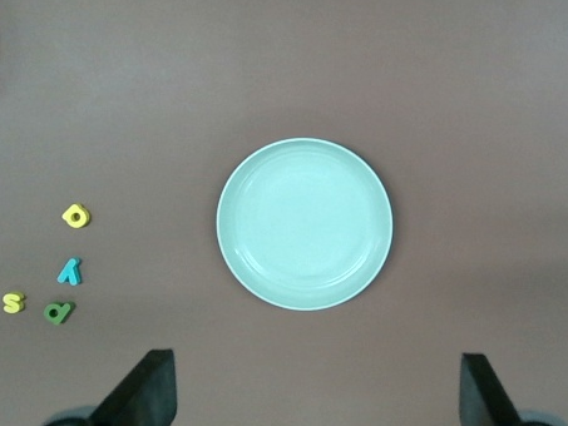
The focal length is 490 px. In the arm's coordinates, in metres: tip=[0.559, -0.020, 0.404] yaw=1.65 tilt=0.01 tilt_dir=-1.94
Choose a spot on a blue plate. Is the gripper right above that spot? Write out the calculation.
Blue plate: pixel (305, 216)
Where the gripper would land: (346, 200)
Error right in the image: about -0.048 m
Error up in the image: about -0.017 m
Image right, in the arm's axes = (cos(yaw), sin(yaw)) = (cos(1.65), sin(1.65)) = (-0.079, 0.997)
Image up, in the arm's axes = (-sin(yaw), cos(yaw)) = (-0.997, -0.079)
Move = error right * image right + error up * image up = -0.048 * (-0.079, 0.997) + (-0.017) * (-0.997, -0.079) = (0.021, -0.047) m
Goal = tip + move = (0.559, -0.020) + (0.021, -0.047) = (0.580, -0.067) m
Distance to move = sqrt(0.021^2 + (-0.047)^2) = 0.051 m
Lined up (within 0.02 m)? 0.051 >= 0.02, so no
